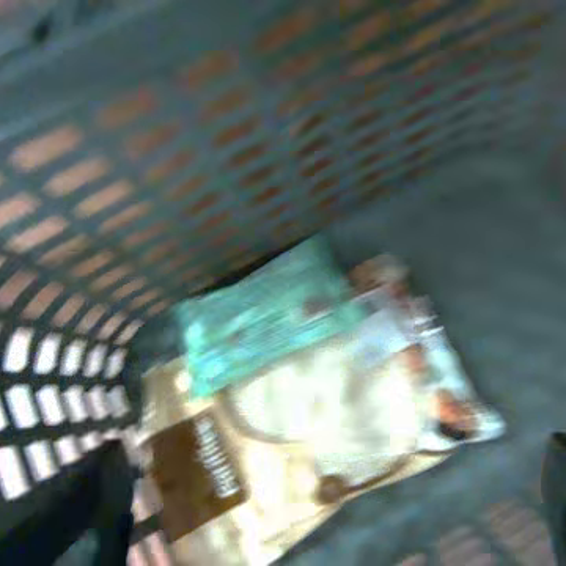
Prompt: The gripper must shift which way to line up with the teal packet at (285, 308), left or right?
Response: left

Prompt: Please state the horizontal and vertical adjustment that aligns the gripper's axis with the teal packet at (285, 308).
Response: left by 1.5 inches, down by 3.8 inches

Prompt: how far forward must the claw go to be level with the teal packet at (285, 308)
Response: ~9.3 inches

